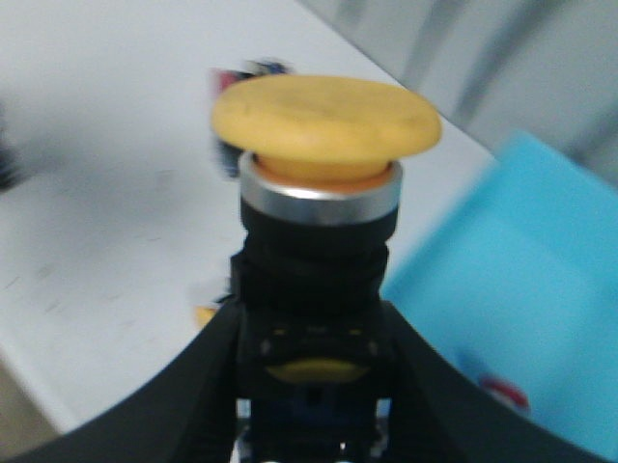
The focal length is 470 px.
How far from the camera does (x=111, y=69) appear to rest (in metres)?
0.496

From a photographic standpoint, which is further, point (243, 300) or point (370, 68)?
point (370, 68)

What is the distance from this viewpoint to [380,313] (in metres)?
0.102

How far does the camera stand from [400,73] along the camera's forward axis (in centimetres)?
56.1

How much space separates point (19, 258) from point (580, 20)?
1.603ft

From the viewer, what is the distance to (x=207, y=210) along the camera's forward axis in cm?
44.4

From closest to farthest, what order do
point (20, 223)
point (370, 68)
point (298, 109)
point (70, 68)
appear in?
1. point (298, 109)
2. point (20, 223)
3. point (70, 68)
4. point (370, 68)

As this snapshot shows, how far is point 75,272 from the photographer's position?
1.276 feet

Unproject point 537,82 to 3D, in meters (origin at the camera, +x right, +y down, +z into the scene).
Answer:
(0.212, -0.127, 0.440)

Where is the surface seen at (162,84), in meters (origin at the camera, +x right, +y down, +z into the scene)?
(-0.150, -0.142, 0.499)

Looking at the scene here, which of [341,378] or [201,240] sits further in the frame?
[201,240]

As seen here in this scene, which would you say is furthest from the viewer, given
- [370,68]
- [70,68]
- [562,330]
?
[370,68]

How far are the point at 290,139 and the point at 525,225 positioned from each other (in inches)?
18.12

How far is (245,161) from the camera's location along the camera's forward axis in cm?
8.6

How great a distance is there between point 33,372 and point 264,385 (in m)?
0.331

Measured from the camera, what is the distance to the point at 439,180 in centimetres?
52.1

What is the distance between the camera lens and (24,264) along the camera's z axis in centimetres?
38.4

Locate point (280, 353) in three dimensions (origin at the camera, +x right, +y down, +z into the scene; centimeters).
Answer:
(-0.5, 2.4, 8.4)

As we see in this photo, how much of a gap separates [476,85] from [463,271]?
0.192 m

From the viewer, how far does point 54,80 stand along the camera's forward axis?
0.474m

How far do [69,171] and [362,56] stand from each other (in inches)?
14.24

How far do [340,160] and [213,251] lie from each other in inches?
14.26

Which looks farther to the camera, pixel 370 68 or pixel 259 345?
pixel 370 68
